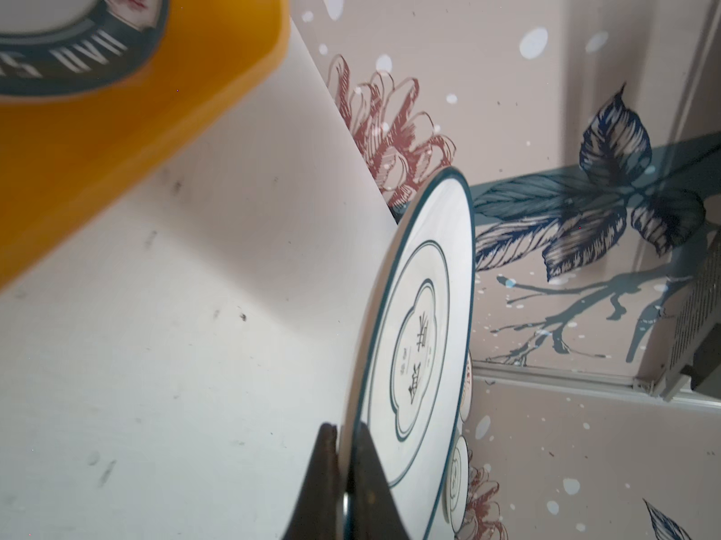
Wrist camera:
range to point column 548, row 44: 29.1 centimeters
larger camera distance point column 153, row 515 or point column 371, row 112: Point column 371, row 112
distance camera to point column 396, row 42: 30.9 centimeters
point column 258, row 67 camera depth: 15.2 centimeters
point column 507, row 205 range from camera: 45.7 centimeters
distance camera to point column 397, row 155: 41.7 centimeters
